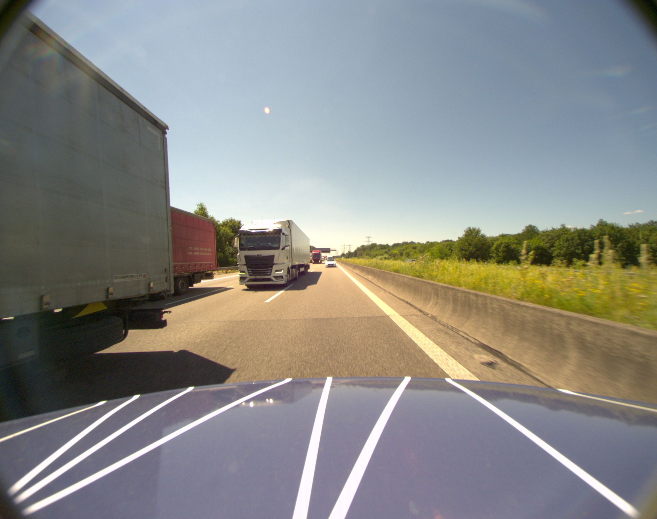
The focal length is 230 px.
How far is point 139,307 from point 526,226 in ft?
342

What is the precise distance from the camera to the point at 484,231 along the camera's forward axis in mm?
66734

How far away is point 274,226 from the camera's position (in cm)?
1479

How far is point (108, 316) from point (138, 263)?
34.7 inches

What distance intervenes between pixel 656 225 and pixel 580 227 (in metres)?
17.4

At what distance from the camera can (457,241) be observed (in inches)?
2997

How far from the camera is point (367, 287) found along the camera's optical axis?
11.8m

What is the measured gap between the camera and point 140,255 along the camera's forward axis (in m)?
3.49

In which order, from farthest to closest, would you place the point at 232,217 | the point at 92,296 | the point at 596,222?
the point at 596,222
the point at 232,217
the point at 92,296

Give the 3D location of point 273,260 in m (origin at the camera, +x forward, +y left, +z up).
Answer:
(12.03, 2.96, 0.09)

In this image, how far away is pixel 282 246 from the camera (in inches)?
479

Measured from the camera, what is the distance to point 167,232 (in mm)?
4087

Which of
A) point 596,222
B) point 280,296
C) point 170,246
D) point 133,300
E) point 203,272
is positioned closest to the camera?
point 133,300

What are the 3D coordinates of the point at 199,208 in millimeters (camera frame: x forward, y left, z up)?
(37525, 21119, 8765)

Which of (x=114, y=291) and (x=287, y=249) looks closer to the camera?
(x=114, y=291)

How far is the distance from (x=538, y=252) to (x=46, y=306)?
9359 cm

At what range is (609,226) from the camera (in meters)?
58.4

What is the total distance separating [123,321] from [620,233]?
93.2 metres

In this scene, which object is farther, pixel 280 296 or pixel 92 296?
pixel 280 296

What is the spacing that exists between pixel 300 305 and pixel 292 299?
1395mm

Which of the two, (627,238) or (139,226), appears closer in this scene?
(139,226)

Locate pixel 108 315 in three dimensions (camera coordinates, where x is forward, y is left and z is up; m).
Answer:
(3.39, 3.26, -0.79)

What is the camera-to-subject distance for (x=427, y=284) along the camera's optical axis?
6.64 meters
